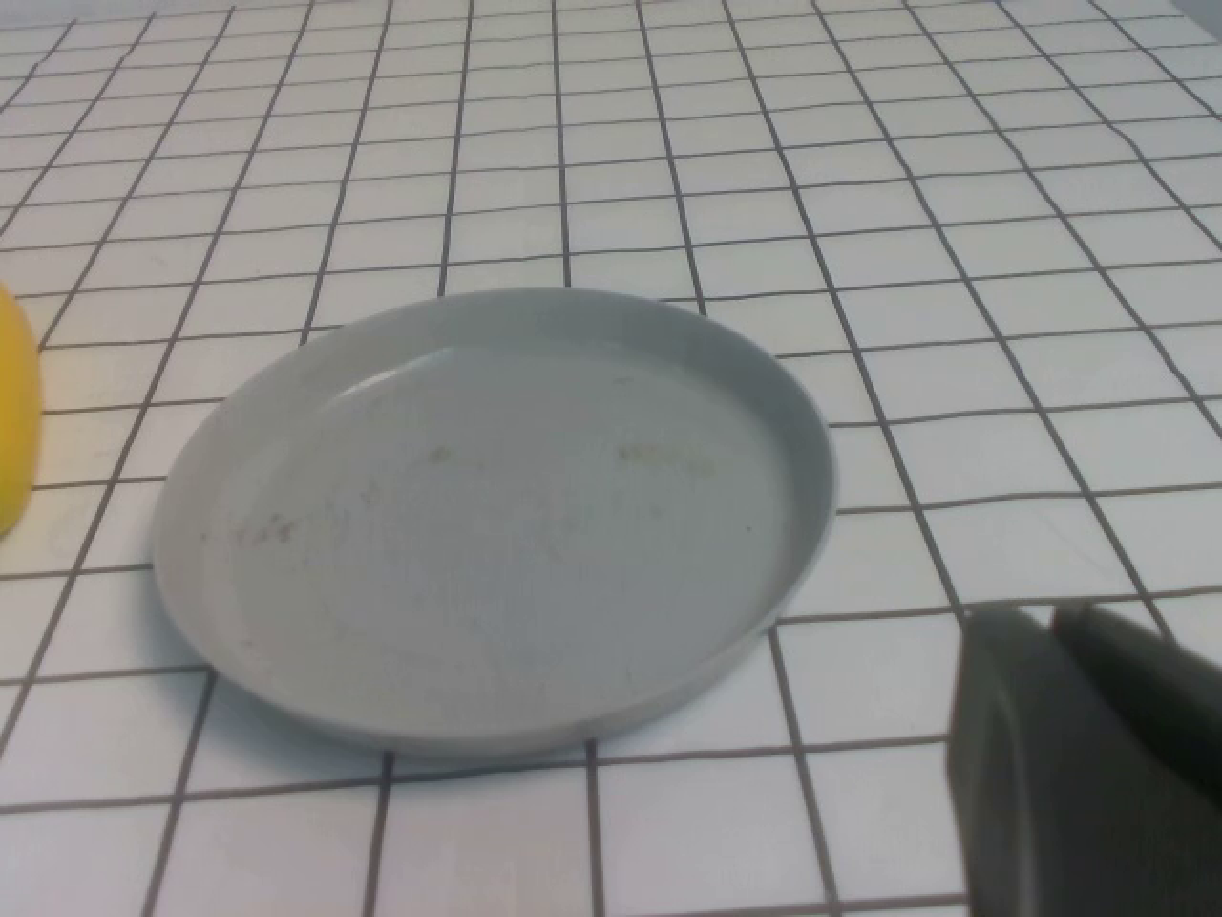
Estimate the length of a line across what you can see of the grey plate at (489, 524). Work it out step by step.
Physical size ≈ 18.4 cm
Opposite edges: (155, 523), (827, 523)
Size in pixels = 827 - 155 = 672 px
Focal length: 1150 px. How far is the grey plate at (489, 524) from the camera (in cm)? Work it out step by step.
Depth = focal length · physical size / size in pixels = 1150 · 18.4 / 672 = 31.5 cm
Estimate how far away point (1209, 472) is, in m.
0.335
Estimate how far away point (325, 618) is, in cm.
30.9
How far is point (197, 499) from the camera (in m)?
0.336
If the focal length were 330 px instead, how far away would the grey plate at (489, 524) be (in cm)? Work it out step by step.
Depth = focal length · physical size / size in pixels = 330 · 18.4 / 672 = 9.0 cm
